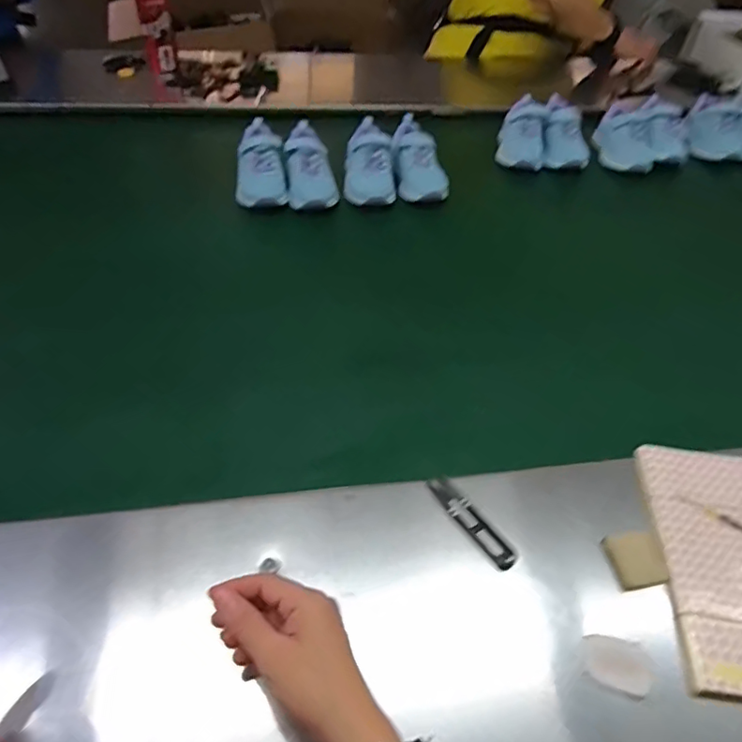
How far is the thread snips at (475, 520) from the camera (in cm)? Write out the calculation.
Endpoints: (431, 479), (512, 566)
Real size ~ 10.4 cm
Apparent size = sqrt((512 - 431)**2 + (566 - 479)**2) = 119 px
Focal length ~ 550 px
Depth = focal length * real size / apparent size = 550 * 10.4 / 119 = 48.1 cm
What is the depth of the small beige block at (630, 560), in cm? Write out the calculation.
Endpoints: (628, 531), (641, 589)
Real size ~ 5.0 cm
Apparent size = sqrt((641 - 628)**2 + (589 - 531)**2) = 59 px
Depth = focal length * real size / apparent size = 550 * 5.0 / 59 = 46.6 cm
